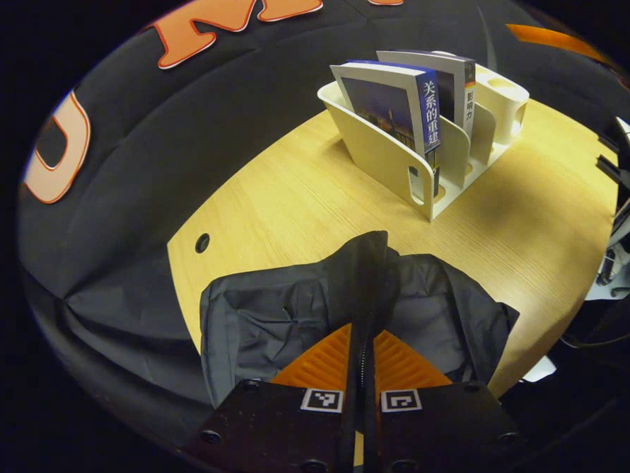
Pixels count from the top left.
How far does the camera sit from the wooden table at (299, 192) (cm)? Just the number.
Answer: 47.9
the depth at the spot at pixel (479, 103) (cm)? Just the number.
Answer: 28.0
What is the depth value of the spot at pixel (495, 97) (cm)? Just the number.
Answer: 23.7
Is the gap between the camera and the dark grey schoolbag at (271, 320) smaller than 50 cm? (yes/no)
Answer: Yes.
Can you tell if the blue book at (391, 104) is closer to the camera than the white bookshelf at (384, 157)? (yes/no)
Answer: Yes.
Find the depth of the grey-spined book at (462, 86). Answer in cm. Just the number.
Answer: 18.8
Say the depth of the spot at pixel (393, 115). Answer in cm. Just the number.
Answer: 24.2
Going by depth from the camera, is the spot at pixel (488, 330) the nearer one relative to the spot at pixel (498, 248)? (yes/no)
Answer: Yes.
